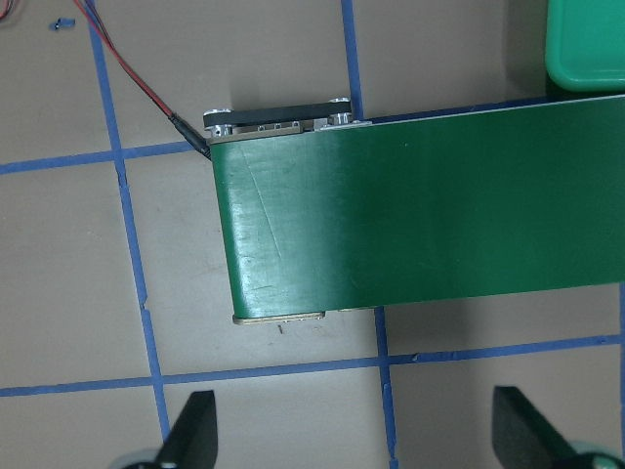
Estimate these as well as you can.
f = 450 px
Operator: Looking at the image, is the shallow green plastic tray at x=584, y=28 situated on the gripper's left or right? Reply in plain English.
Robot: To grasp the shallow green plastic tray at x=584, y=28, the jaws have to slide right.
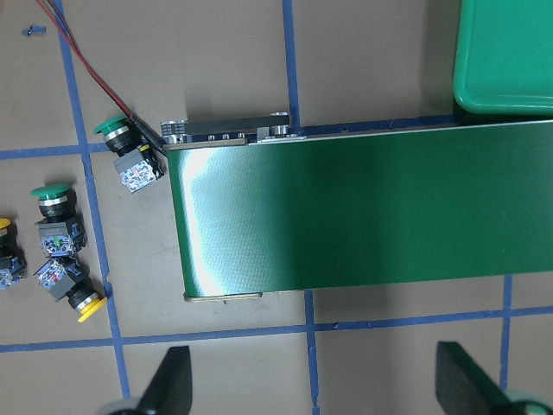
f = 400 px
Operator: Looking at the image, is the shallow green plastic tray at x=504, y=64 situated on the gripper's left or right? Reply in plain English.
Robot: To grasp the shallow green plastic tray at x=504, y=64, the jaws have to slide right.
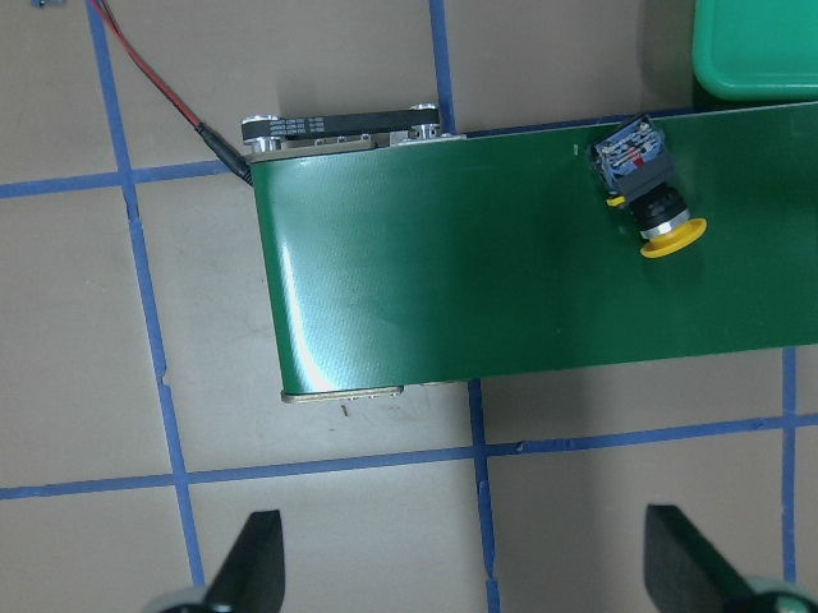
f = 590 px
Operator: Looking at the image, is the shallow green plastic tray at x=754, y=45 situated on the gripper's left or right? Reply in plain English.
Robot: To grasp the shallow green plastic tray at x=754, y=45, the jaws have to slide right.
